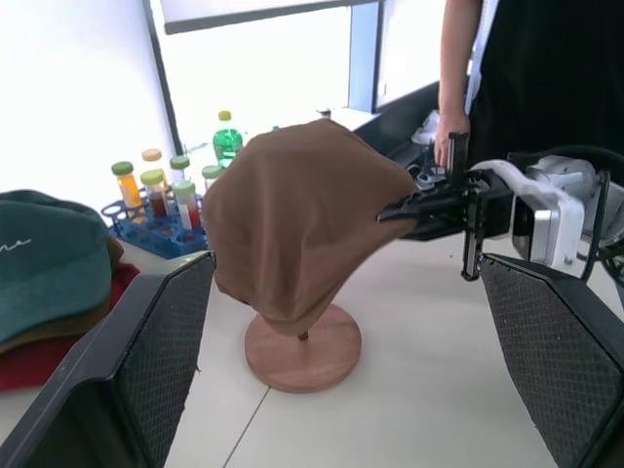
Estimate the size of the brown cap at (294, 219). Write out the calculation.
Real size ≈ 17.5 cm
Edge pixels: (221, 290), (369, 147)
Size in the image = √((369 − 221)² + (290 − 147)²) = 206 px
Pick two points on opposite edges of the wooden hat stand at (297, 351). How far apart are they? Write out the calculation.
Real size ≈ 13.3 cm
Edge pixels: (247, 359), (361, 342)
Size in the image = √((361 − 247)² + (359 − 342)²) = 115 px
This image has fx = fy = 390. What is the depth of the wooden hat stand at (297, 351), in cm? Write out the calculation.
Depth = focal length × real size ÷ size in the image = 390 × 13.3 ÷ 115 = 45.1 cm
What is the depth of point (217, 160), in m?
0.75
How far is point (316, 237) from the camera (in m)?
0.30
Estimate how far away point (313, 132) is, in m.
0.32
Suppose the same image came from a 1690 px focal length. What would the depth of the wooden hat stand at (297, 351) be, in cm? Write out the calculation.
Depth = focal length × real size ÷ size in the image = 1690 × 13.3 ÷ 115 = 195.5 cm
